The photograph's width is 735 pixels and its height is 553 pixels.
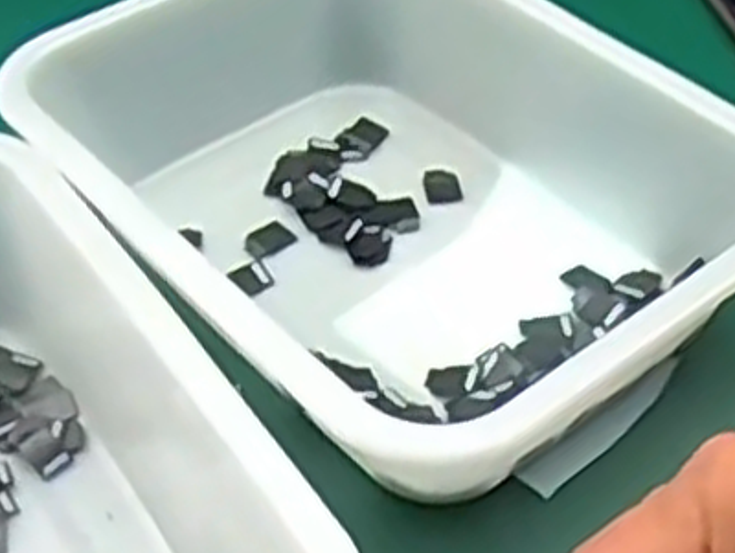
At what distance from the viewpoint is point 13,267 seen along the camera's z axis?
0.42 meters

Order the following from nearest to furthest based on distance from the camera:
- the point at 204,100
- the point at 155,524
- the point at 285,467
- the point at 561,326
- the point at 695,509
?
the point at 695,509 < the point at 285,467 < the point at 155,524 < the point at 561,326 < the point at 204,100

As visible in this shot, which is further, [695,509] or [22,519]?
[22,519]

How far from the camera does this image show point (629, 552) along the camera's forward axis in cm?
26.3

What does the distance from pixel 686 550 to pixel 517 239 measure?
22.3 centimetres

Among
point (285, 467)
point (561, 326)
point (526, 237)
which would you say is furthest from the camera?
point (526, 237)

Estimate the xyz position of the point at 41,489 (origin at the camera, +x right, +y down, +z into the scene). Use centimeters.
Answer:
(-10.0, 6.6, 38.5)

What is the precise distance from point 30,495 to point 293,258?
12.9cm

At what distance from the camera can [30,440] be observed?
1.294 feet

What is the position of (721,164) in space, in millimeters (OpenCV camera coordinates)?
(119, -38, 413)

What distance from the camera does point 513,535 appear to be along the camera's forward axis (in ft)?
1.22

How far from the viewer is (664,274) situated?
443mm

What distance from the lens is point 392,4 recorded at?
50.4cm

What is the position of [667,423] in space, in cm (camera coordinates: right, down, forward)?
(9.9, 4.8, 40.4)

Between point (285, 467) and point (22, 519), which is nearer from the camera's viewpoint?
point (285, 467)

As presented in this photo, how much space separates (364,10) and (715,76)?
15.8 centimetres

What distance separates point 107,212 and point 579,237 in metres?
0.18

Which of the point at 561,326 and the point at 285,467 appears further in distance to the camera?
the point at 561,326

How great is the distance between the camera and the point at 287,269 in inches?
17.79

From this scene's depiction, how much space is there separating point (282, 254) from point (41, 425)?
0.11 m

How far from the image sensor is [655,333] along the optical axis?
380mm

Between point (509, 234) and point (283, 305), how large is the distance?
0.09m

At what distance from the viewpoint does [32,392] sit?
414 mm
